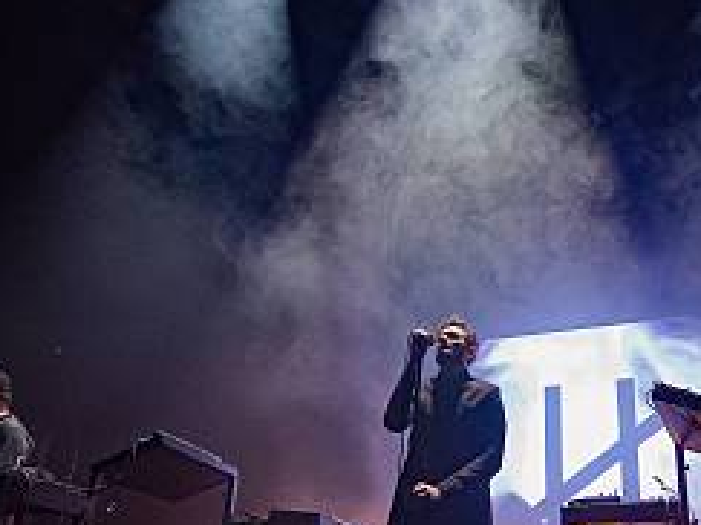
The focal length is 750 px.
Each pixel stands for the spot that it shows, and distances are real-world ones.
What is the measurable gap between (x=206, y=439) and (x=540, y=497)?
10.3 ft

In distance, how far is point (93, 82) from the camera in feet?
25.1

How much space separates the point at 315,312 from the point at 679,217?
346 centimetres

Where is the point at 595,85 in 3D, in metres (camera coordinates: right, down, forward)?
(2.24, -1.64, 6.65)

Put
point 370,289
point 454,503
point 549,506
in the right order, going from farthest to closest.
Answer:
1. point 370,289
2. point 549,506
3. point 454,503

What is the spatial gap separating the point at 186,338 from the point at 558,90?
13.7 ft

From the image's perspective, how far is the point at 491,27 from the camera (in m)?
7.07

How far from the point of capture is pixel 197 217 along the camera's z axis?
25.6 ft

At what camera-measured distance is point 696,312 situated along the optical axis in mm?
5783

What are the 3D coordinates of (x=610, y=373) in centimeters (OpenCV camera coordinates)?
(213, 92, 586)

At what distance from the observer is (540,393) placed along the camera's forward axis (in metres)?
6.11

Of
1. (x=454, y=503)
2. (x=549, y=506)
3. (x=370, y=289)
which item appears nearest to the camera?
(x=454, y=503)

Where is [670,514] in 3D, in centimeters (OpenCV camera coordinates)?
(148, 118, 320)

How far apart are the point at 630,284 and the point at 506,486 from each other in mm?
2055

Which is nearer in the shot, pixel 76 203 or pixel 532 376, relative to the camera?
pixel 532 376

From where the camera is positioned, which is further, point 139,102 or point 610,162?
point 139,102

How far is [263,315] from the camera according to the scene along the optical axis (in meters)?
7.54

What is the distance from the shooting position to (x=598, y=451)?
5.59 metres

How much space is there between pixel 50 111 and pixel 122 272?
1491mm

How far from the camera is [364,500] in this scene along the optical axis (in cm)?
636

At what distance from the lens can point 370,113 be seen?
24.5ft

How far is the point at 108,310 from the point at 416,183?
3009 mm
